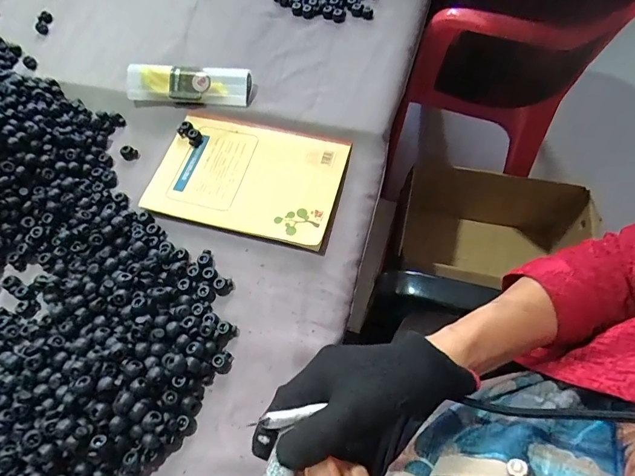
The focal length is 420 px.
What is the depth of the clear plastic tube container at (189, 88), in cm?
51.2
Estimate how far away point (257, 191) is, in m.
0.465
